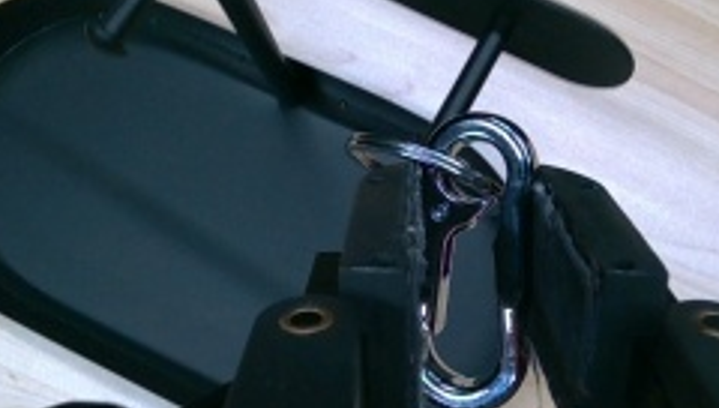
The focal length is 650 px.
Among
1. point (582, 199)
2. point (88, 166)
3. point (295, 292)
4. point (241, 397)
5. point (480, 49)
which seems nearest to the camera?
point (241, 397)

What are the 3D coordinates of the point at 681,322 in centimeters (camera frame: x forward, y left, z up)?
(7.0, -3.6, -1.3)

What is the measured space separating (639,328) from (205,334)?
0.845 ft

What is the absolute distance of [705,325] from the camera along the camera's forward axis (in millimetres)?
70

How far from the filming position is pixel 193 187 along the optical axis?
0.319 m

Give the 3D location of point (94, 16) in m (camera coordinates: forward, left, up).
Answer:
(0.339, 0.132, 0.094)

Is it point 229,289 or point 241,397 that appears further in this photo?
point 229,289

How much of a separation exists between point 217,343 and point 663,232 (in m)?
0.214

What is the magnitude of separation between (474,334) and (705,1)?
205mm

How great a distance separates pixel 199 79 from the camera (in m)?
0.329

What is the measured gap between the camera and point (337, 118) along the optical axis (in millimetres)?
318

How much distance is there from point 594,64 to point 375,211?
0.057m

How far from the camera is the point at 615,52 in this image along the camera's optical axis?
113mm

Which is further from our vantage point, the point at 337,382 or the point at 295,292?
the point at 295,292

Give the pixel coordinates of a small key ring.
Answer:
(402, 154)

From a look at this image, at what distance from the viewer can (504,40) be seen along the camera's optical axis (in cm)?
12.0

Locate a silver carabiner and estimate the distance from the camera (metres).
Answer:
(474, 274), 0.297 metres

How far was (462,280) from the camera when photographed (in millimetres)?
297

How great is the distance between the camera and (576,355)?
7.8 centimetres
